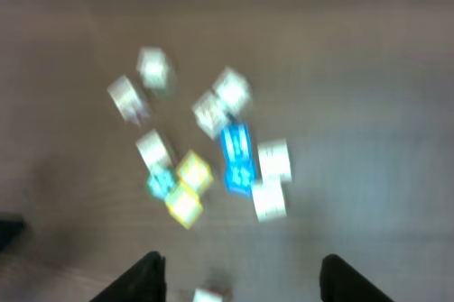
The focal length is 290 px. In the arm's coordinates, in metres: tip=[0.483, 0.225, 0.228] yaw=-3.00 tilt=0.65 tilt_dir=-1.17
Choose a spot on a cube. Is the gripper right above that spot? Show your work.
Cube: pixel (273, 152)
Going straight down, the gripper lands at: (293, 235)
Offset right in the image ≈ -0.016 m
Offset up in the image ≈ 0.087 m
Image right, in the arm's axes = (cos(yaw), sin(yaw)) = (cos(-3.00), sin(-3.00)) = (-0.990, -0.141)
Image up, in the arm's axes = (-sin(yaw), cos(yaw)) = (0.141, -0.990)
Move = offset right × image right + offset up × image up = -0.016 × (-0.990, -0.141) + 0.087 × (0.141, -0.990) = (0.028, -0.084) m
Goal = tip + move = (0.483, 0.225) + (0.028, -0.084) = (0.511, 0.141) m
Length of the move = √(0.028² + (-0.084)²) = 0.089 m
Lined up (within 0.02 m)? 0.089 ≥ 0.02, so no
